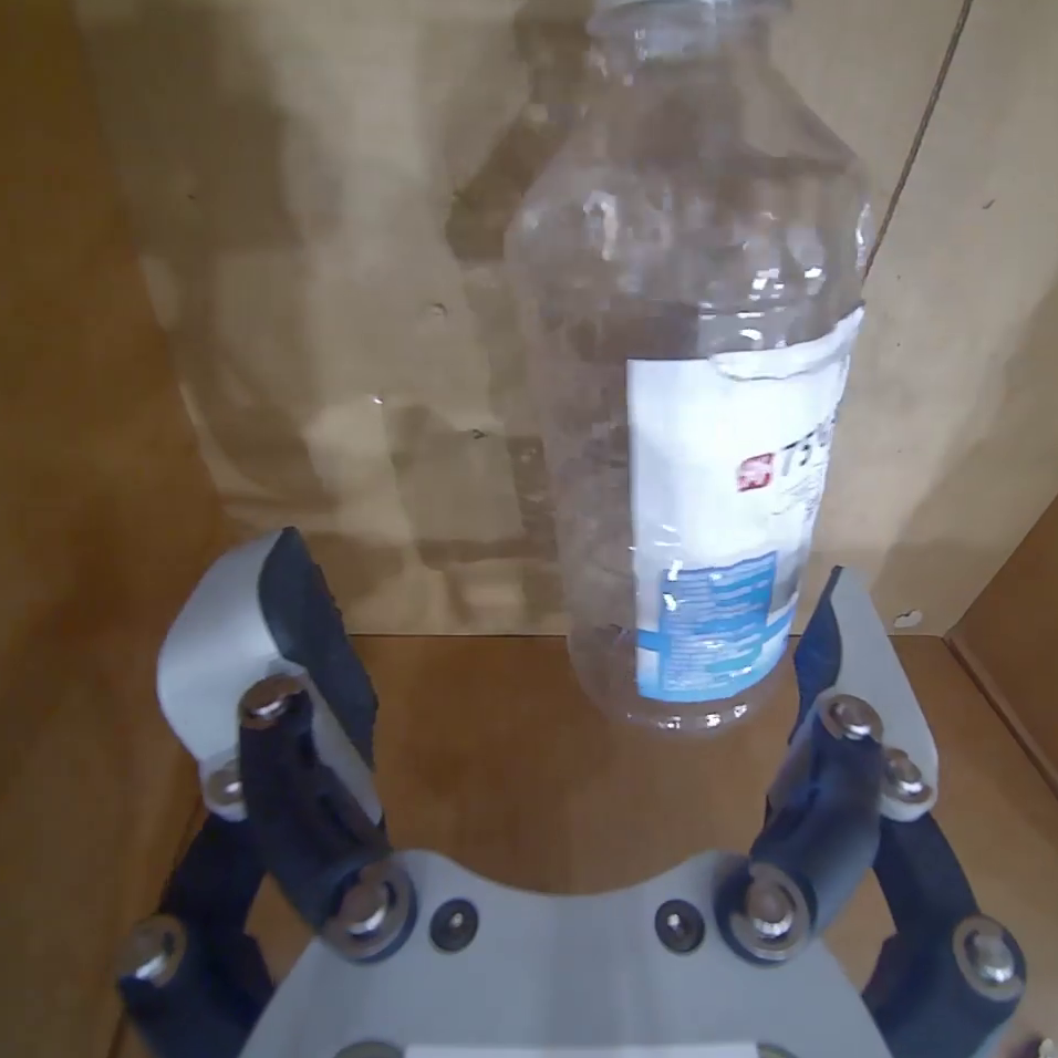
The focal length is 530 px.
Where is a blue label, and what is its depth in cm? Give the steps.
Position in the image: (712, 642)
Edge pixels: (638, 644), (793, 617)
Span in the image = √((793 − 638)² + (644 − 617)²) = 157 px
Actual span ≈ 3.9 cm
Depth = focal length × actual span ÷ span in the image = 530 × 3.9 ÷ 157 = 13.2 cm
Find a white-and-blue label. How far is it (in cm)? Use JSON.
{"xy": [732, 443], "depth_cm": 9.3}
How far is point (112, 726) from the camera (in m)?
0.11
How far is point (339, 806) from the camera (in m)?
0.07
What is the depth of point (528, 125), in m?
0.11
